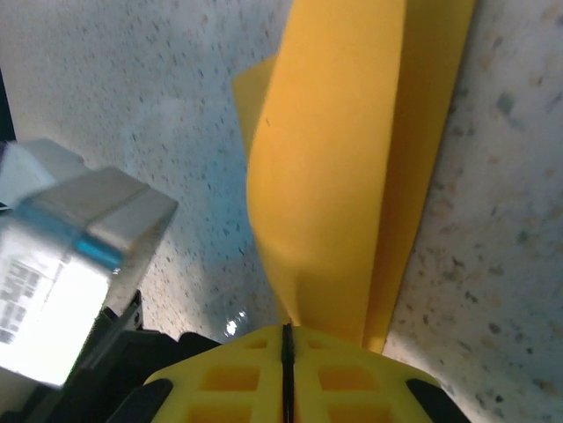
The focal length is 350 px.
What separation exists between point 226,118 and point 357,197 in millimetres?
81

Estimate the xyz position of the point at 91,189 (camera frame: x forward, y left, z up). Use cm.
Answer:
(8.2, 4.6, 0.6)

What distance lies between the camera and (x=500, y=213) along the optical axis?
7.0cm

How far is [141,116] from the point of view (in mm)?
188

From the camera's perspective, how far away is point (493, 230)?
7.2cm

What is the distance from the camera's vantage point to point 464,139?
72 millimetres

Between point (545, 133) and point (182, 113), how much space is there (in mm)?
135

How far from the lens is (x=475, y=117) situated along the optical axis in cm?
7.0

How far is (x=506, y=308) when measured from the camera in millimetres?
73

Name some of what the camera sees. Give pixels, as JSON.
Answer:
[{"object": "narrow layered paper", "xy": [330, 158]}]

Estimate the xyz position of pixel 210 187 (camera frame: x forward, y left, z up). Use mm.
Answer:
(150, 31, 12)

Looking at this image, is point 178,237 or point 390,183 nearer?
point 390,183

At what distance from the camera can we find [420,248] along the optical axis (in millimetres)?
84

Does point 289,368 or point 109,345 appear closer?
point 289,368

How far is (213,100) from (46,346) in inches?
3.87

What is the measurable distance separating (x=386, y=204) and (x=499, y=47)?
3.6 centimetres

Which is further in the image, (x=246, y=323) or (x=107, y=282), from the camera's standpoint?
(x=246, y=323)

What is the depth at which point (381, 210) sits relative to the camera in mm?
69
